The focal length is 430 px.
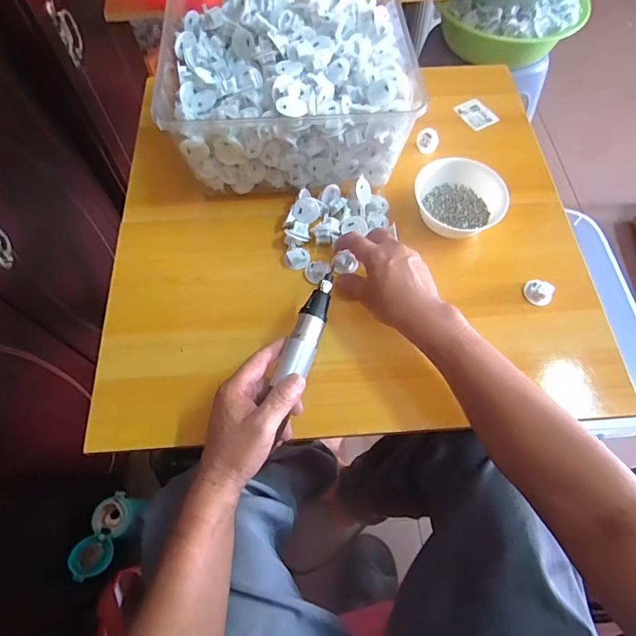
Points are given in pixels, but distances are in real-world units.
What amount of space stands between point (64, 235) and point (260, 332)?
1.376 ft

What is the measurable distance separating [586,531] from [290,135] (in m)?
0.47

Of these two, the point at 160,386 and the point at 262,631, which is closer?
the point at 262,631

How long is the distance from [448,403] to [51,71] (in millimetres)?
723

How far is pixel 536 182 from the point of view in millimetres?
608

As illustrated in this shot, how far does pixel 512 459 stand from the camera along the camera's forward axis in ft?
1.24

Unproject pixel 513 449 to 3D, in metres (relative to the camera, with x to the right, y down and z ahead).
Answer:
(0.171, 0.115, 0.377)

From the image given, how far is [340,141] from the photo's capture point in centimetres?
50.8

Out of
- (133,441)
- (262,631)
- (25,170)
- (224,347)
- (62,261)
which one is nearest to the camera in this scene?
(262,631)

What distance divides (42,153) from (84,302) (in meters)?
0.24

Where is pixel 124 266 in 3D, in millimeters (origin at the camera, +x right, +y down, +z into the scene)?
(-243, -65, 544)

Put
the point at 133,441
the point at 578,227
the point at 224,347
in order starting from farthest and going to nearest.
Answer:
the point at 578,227 > the point at 224,347 > the point at 133,441

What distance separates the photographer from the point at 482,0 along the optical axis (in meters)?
0.89

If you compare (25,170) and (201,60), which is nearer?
(201,60)

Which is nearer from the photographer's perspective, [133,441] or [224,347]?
[133,441]

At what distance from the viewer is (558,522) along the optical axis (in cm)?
35.0

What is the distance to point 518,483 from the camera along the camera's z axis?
0.38m

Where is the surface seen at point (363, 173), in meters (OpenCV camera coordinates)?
(0.059, -0.189, 0.564)

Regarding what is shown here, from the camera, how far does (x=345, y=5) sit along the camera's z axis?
542mm

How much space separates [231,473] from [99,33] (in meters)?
0.82

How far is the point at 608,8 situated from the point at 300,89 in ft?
5.51

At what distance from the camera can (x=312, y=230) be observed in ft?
1.81

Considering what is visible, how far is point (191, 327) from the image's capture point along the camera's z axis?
0.52 m
